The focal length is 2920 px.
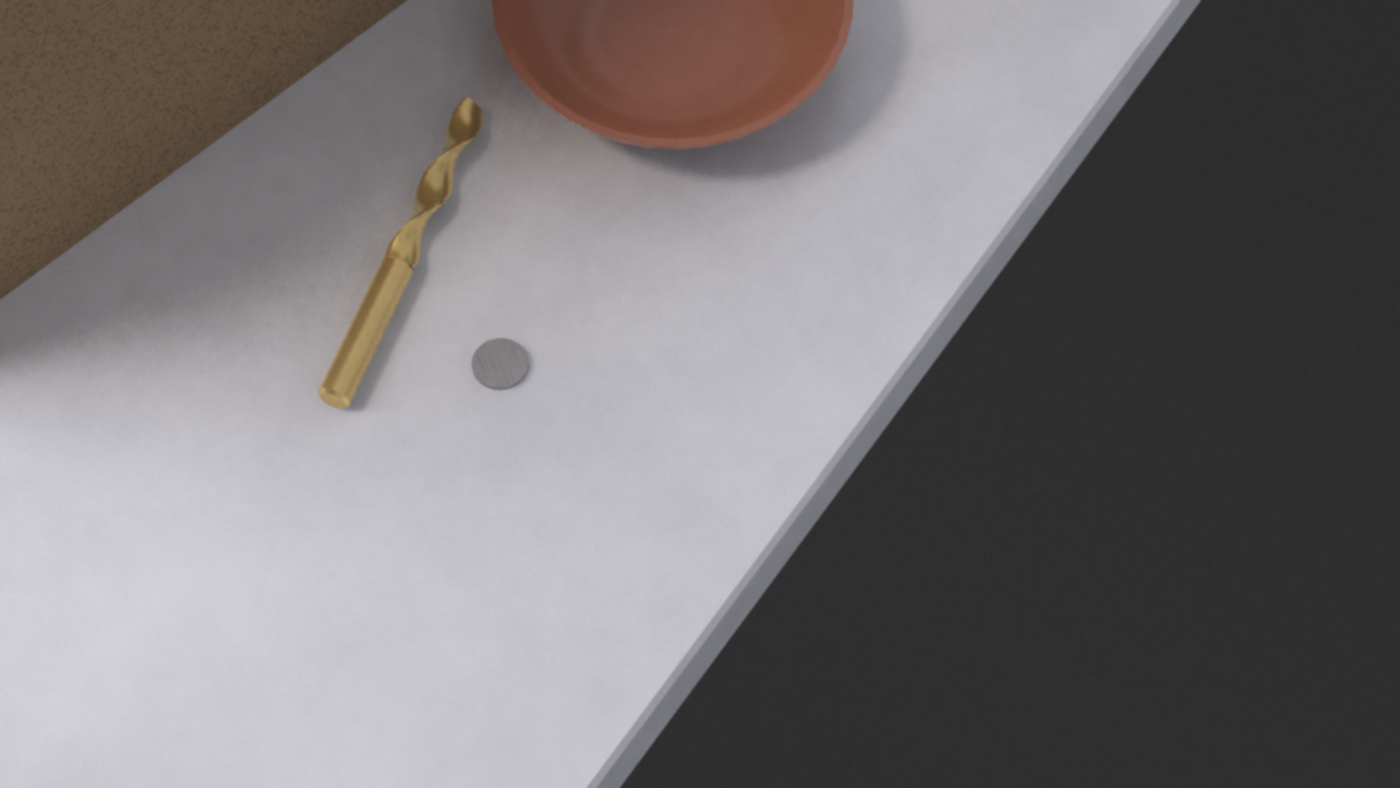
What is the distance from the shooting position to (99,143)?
924 millimetres

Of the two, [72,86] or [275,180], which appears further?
[275,180]

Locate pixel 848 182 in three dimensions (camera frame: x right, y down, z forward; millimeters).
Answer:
(49, -70, 969)

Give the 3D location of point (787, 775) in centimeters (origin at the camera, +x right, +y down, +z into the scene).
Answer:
(5.4, 23.7, 181.1)

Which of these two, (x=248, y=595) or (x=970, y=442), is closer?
(x=248, y=595)

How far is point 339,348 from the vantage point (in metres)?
0.927

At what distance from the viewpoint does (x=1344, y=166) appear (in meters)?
2.031

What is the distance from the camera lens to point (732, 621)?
0.911 m

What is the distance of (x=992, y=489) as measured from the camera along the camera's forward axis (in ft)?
6.259

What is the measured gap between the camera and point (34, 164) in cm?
90.6

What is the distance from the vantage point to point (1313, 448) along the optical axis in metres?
1.926

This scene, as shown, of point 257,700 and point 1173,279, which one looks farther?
point 1173,279

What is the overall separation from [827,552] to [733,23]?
0.921 m

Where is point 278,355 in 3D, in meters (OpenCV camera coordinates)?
(-0.135, -0.012, 0.935)

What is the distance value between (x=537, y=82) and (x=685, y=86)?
5.4cm

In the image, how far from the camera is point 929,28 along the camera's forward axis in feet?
3.280

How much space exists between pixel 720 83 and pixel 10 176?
0.237 meters

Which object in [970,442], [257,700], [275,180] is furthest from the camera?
[970,442]

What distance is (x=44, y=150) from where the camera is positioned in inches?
35.60

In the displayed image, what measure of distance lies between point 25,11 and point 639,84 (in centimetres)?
22.0

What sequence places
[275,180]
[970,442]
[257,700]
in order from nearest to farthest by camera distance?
[257,700] < [275,180] < [970,442]

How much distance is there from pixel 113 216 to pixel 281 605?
153mm

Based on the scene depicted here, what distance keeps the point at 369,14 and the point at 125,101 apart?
0.347ft
